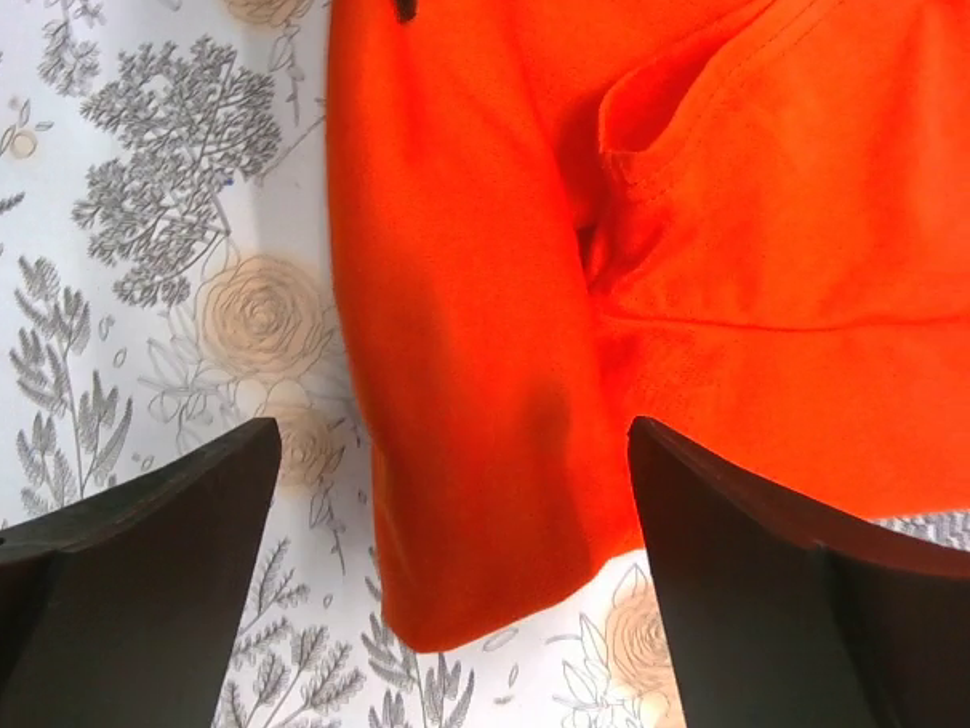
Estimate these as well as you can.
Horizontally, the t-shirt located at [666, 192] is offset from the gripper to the right.
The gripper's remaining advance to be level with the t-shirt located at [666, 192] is 0.07 metres.
